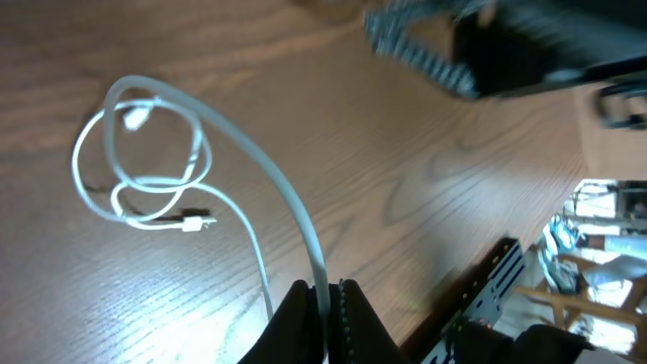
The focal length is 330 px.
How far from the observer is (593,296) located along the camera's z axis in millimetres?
1733

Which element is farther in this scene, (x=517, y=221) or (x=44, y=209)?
(x=517, y=221)

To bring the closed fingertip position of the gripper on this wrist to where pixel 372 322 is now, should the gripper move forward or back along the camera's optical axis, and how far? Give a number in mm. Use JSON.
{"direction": "back", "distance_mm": 27}

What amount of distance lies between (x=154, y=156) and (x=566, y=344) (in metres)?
0.444

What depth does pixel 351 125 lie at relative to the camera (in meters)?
0.368

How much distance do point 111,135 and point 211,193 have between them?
0.285 feet

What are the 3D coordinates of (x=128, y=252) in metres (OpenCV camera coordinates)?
(-0.153, 0.055, 0.254)

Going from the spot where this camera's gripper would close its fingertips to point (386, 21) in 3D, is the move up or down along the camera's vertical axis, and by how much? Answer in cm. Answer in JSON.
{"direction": "up", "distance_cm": 12.1}

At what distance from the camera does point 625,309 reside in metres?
1.513

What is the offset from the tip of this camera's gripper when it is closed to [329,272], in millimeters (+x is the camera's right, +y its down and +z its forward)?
(4, 64, 262)

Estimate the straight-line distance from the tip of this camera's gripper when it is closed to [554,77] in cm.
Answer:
14.6

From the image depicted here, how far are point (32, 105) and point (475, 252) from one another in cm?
54.2

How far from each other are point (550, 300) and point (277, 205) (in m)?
1.974

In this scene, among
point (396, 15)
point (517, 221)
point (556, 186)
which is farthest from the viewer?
point (556, 186)

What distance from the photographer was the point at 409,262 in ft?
1.400

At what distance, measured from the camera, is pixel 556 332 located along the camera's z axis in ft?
1.179

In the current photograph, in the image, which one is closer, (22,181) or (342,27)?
(22,181)

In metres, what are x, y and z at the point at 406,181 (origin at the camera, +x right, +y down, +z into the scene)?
(0.103, -0.001, 0.419)

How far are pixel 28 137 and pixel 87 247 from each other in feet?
0.278

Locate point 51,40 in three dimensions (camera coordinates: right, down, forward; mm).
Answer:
(-190, -98, 225)

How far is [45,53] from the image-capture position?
0.733 ft

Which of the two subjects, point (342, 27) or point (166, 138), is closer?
point (166, 138)

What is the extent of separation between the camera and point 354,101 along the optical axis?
370mm

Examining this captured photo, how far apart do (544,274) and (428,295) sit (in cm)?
177.6

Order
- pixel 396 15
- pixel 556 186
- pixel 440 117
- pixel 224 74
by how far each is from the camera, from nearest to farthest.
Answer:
pixel 396 15 → pixel 224 74 → pixel 440 117 → pixel 556 186

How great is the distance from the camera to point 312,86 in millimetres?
340

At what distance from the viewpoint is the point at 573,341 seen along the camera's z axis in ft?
1.130
